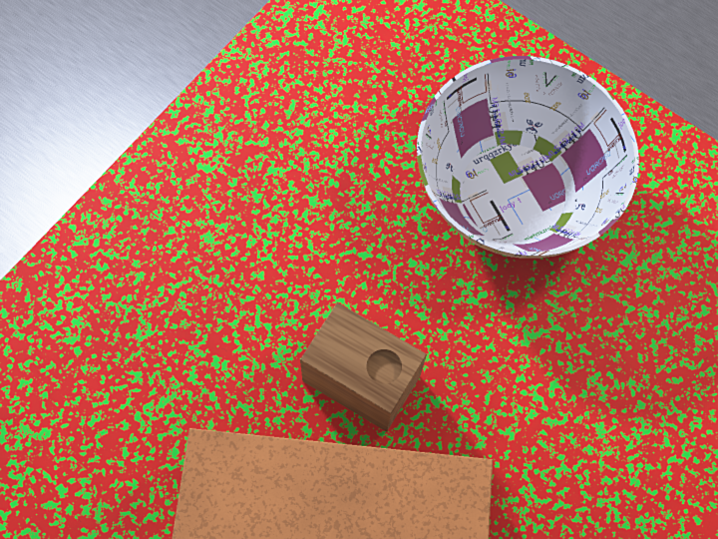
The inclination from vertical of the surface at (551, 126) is 33 deg.
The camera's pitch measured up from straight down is 21 deg.
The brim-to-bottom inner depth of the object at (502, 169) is 3 inches.
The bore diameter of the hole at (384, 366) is 1 inch.
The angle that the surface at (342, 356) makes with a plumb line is 90 deg.
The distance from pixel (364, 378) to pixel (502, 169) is 9 inches.
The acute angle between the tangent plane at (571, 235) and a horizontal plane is 59 deg.
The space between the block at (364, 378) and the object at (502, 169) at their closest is 4 inches.
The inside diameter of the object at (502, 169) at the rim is 6 inches.
